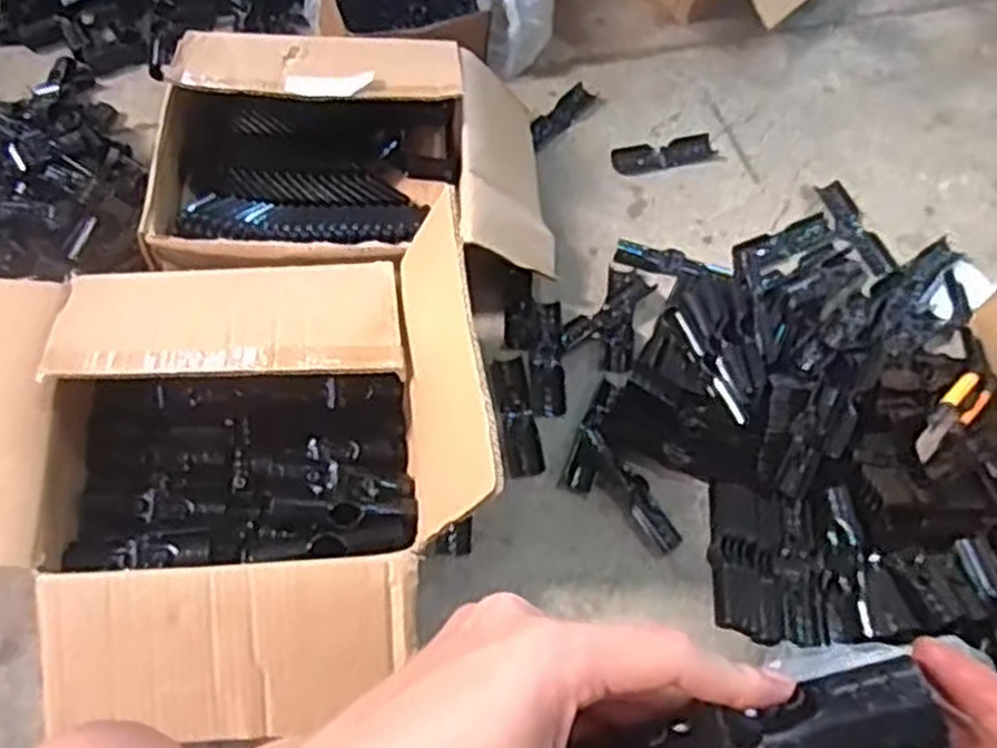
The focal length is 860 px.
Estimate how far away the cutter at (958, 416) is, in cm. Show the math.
Opposite edges: (985, 376), (917, 460)
Real size across the line of sight ≈ 10.3 cm
Size in the image = sqrt((985 - 917)^2 + (460 - 376)^2) = 108 px
Depth = focal length * real size / size in the image = 860 * 10.3 / 108 = 82.0 cm
